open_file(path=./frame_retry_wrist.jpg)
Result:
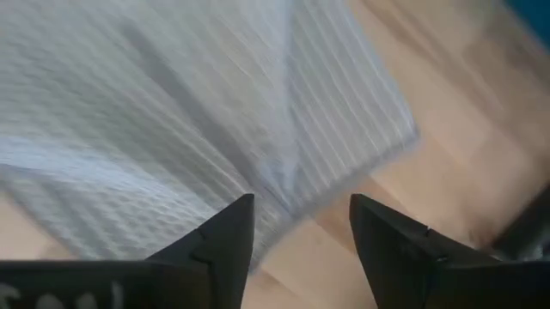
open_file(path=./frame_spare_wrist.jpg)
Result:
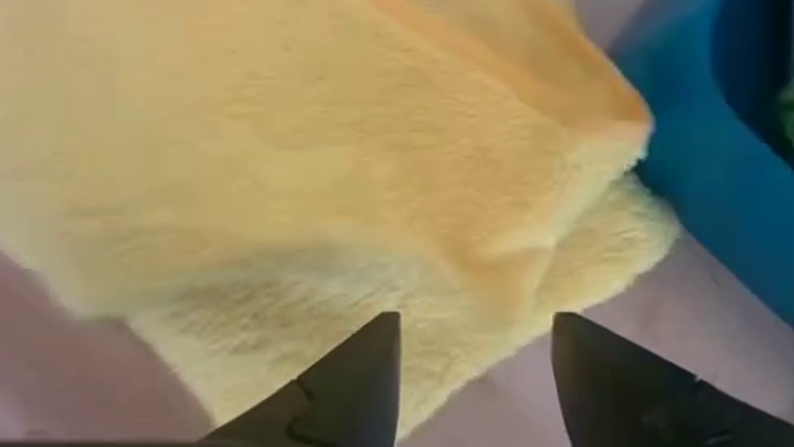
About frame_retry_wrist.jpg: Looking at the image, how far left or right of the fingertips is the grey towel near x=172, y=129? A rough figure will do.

left by 69 millimetres

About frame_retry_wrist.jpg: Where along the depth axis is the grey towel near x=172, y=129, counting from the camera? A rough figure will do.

about 156 millimetres

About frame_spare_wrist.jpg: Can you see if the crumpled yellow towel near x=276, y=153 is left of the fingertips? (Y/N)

Y

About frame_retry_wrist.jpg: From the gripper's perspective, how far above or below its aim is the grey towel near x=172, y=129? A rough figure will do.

up by 15 millimetres

